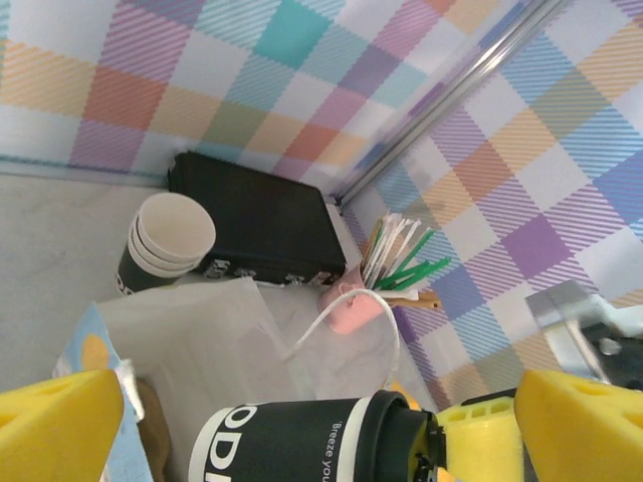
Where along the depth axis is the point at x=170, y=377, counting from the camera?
Estimated at 40 cm.
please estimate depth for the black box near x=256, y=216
Around 65 cm.
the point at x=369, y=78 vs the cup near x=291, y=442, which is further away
The point at x=369, y=78 is further.
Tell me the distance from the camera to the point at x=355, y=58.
63 cm from the camera.
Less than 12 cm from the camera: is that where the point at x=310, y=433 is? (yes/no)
No
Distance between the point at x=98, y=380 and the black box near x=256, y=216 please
That's roughly 57 cm.
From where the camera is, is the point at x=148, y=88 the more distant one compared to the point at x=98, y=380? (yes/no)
Yes
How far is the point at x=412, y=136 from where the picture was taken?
85 cm.
